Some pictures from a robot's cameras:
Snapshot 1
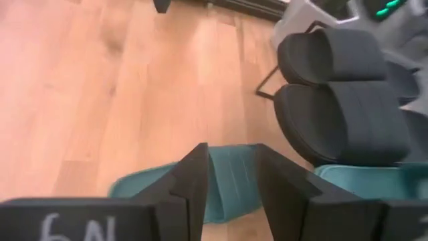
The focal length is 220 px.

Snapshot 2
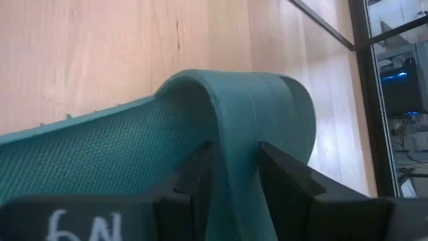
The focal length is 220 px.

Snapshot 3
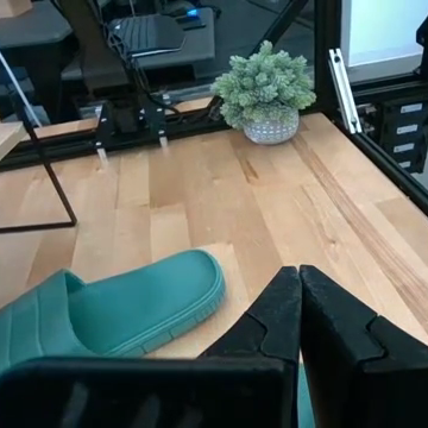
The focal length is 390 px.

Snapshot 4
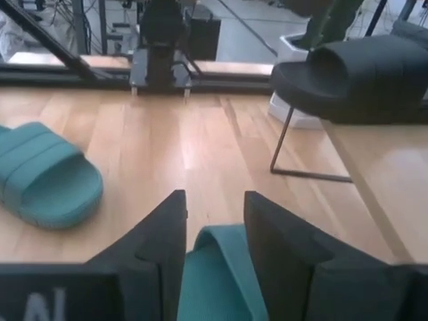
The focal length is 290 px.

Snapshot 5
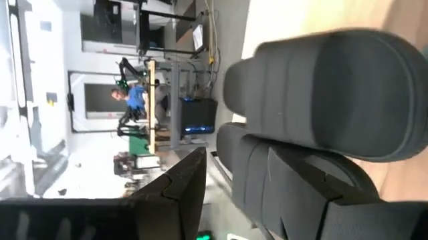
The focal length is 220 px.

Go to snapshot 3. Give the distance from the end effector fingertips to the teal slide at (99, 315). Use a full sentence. Distance from the claw tips to the teal slide at (99, 315) is estimated at 0.305m.
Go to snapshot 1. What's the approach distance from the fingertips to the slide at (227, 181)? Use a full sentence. The remaining forward travel before the fingers are even with the slide at (227, 181) is 0.147m.
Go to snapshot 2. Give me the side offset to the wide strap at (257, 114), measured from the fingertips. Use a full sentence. The arm's lateral step to align the jaws with the wide strap at (257, 114) is 0.011m to the right.
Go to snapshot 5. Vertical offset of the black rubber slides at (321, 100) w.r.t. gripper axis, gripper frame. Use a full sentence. The vertical component of the black rubber slides at (321, 100)'s offset from the gripper axis, in the wrist image, is 0.020m up.
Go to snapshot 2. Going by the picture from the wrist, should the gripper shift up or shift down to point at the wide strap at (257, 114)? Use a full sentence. In the camera picture, the vertical way to aim at the wide strap at (257, 114) is up.
